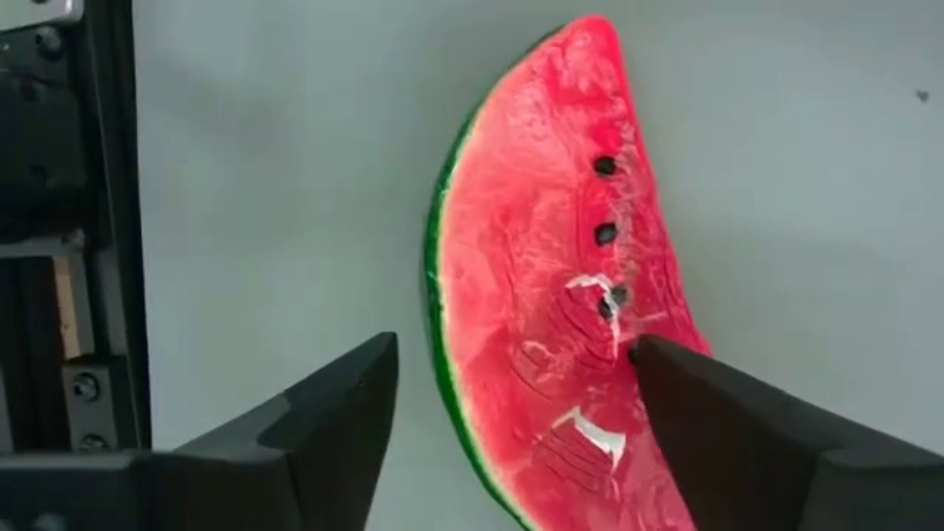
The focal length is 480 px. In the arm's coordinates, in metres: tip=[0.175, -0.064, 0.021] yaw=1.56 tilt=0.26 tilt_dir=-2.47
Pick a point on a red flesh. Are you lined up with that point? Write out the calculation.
Red flesh: pixel (568, 354)
Going straight down, the gripper lands at: (520, 353)
Offset right in the picture ≈ 0.010 m
Offset up in the picture ≈ 0.003 m
Picture right, in the arm's axes = (cos(yaw), sin(yaw)) = (cos(1.56), sin(1.56)) = (0.011, 1.000)
Picture up, in the arm's axes = (-sin(yaw), cos(yaw)) = (-1.000, 0.011)
Move = offset right × picture right + offset up × picture up = 0.010 × (0.011, 1.000) + 0.003 × (-1.000, 0.011) = (-0.003, 0.010) m
Target = tip + move = (0.175, -0.064) + (-0.003, 0.010) = (0.172, -0.054) m
Distance to move = √((-0.003)² + 0.010²) = 0.010 m
Lined up (within 0.02 m)? 0.010 < 0.02, so yes
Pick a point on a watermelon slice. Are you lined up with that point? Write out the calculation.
Watermelon slice: pixel (546, 280)
Going straight down, the gripper lands at: (520, 353)
Offset right in the picture ≈ 0.006 m
Offset up in the picture ≈ 0.018 m
Picture right, in the arm's axes = (cos(yaw), sin(yaw)) = (cos(1.56), sin(1.56)) = (0.011, 1.000)
Picture up, in the arm's axes = (-sin(yaw), cos(yaw)) = (-1.000, 0.011)
Move = offset right × picture right + offset up × picture up = 0.006 × (0.011, 1.000) + 0.018 × (-1.000, 0.011) = (-0.018, 0.006) m
Target = tip + move = (0.175, -0.064) + (-0.018, 0.006) = (0.157, -0.058) m
Distance to move = √((-0.018)² + 0.006²) = 0.019 m
Lined up (within 0.02 m)? 0.019 < 0.02, so yes
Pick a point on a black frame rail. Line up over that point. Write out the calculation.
Black frame rail: pixel (67, 221)
Going straight down, the gripper lands at: (520, 353)
Offset right in the picture ≈ -0.139 m
Offset up in the picture ≈ 0.028 m
Picture right, in the arm's axes = (cos(yaw), sin(yaw)) = (cos(1.56), sin(1.56)) = (0.011, 1.000)
Picture up, in the arm's axes = (-sin(yaw), cos(yaw)) = (-1.000, 0.011)
Move = offset right × picture right + offset up × picture up = -0.139 × (0.011, 1.000) + 0.028 × (-1.000, 0.011) = (-0.030, -0.139) m
Target = tip + move = (0.175, -0.064) + (-0.030, -0.139) = (0.145, -0.203) m
Distance to move = √((-0.030)² + (-0.139)²) = 0.142 m
Lined up before the move (within 0.02 m)? 0.142 ≥ 0.02, so no
